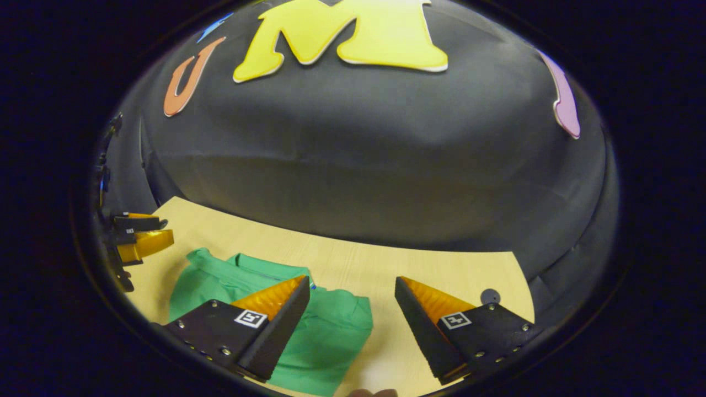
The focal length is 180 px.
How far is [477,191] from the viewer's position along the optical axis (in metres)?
0.23

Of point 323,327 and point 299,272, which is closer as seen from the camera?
point 323,327

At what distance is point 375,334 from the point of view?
17.2 centimetres

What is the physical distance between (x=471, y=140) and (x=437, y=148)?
0.06m

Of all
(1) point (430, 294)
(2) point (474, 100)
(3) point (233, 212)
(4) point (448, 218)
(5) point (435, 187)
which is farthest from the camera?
(3) point (233, 212)

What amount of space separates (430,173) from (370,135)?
0.10 metres

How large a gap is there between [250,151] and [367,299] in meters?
0.33

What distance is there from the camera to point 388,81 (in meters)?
0.17

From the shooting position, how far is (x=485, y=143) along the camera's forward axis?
0.613 ft

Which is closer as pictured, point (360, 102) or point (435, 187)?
point (360, 102)

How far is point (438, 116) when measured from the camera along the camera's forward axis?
184 millimetres

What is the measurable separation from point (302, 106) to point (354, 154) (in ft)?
0.37

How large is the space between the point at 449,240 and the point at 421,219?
0.317 ft

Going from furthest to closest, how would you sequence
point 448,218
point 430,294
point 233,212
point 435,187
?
point 233,212 → point 448,218 → point 435,187 → point 430,294

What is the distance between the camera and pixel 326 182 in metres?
0.27

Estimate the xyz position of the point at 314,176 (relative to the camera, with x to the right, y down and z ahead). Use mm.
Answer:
(-63, -48, 270)

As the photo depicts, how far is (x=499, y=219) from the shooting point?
258 mm

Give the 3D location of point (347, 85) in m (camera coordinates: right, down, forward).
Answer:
(-0.008, -0.177, 0.184)

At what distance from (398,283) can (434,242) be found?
0.23m

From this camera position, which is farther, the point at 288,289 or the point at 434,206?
the point at 434,206

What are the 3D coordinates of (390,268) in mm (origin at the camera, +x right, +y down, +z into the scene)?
(62, 126, 281)

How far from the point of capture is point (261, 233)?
1.093ft

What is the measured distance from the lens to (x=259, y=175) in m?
0.29
